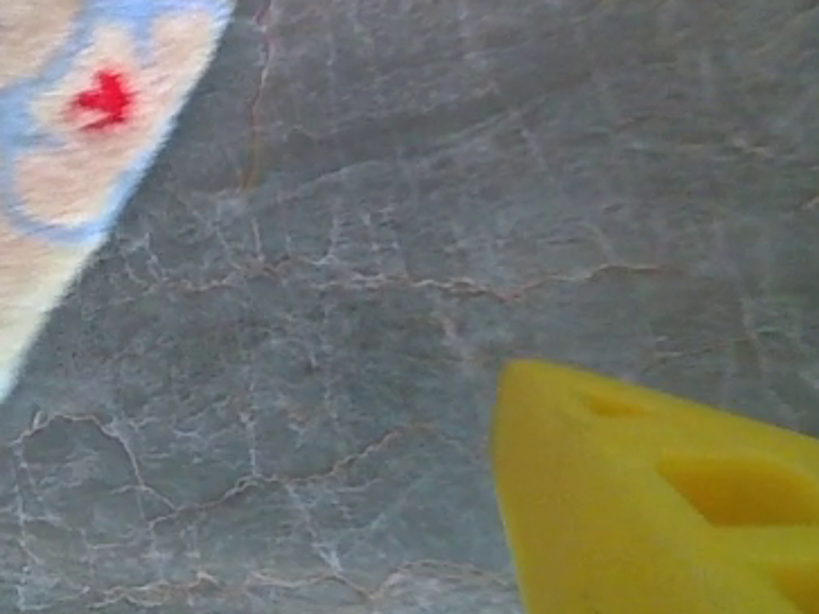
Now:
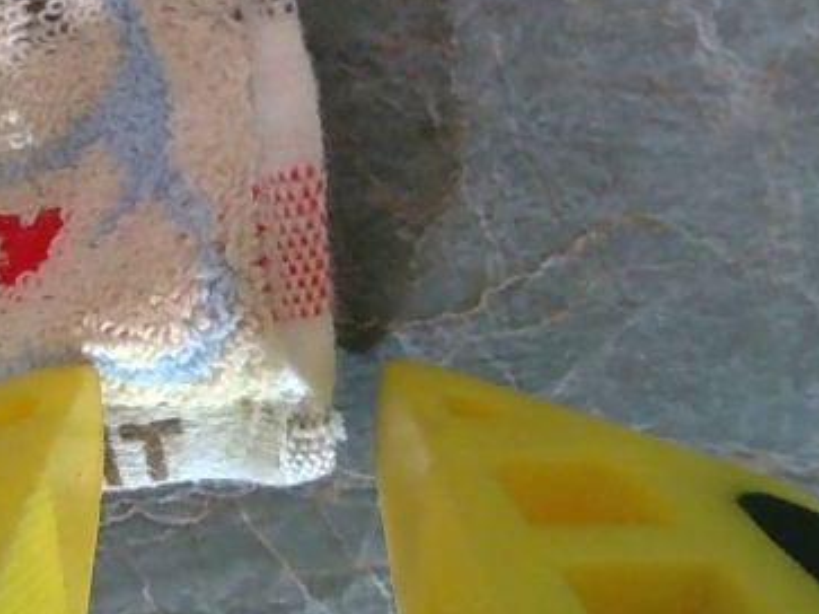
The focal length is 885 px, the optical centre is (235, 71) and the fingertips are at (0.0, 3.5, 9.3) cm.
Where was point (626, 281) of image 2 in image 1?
[411, 461]
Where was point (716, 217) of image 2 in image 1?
[456, 428]
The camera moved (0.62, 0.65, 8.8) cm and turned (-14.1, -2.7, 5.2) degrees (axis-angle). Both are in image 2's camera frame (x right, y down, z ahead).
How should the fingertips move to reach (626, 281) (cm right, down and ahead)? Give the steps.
In image 1: (411, 461)
Lens distortion: small
Without the rotation = (411, 461) rotated by (14.1, 2.7, -5.2) degrees = (464, 207)
Shift in x = 464 - 626 = -162 px
Pixels from centre = 464 - 235 = 229 px
Depth = (focal length * move right - pixels from centre * move ahead) / shift = (885 * 0.62 - 229 * 8.8) / (-162) = (548.7 - 2015.2) / (-162) = -1466.5 / (-162) = 9.1 cm
Right of the camera = (x - centre x) * depth / focal length = (626 - 235) * 9.1 / 885 = 4.0 cm
Down from the camera = (y - centre y) * depth / focal length = (281 - 71) * 9.1 / 885 = 2.2 cm
From the fingertips = (right, down, depth) - fingertips = (4.0, 2.2, 9.1) - (0.0, 3.5, 9.3) = (4.0, -1.3, -0.2) cm
Would the fingertips close on that exact spot? maybe
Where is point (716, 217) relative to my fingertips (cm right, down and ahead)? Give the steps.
In image 1: (456, 428)
Lens distortion: small
Without the rotation = (456, 428) rotated by (14.1, 2.7, -5.2) degrees = (506, 175)
Shift in x = 506 - 716 = -210 px
Pixels from centre = 506 - 235 = 271 px
Depth = (focal length * move right - pixels from centre * move ahead) / shift = (885 * 0.62 - 271 * 8.8) / (-210) = (548.7 - 2384.8) / (-210) = -1836.1 / (-210) = 8.7 cm
Right of the camera = (x - centre x) * depth / focal length = (716 - 235) * 8.7 / 885 = 4.7 cm
Down from the camera = (y - centre y) * depth / focal length = (217 - 71) * 8.7 / 885 = 1.4 cm
From the fingertips = (right, down, depth) - fingertips = (4.7, 1.4, 8.7) - (0.0, 3.5, 9.3) = (4.7, -2.1, -0.6) cm
Would the fingertips close on that exact spot? no
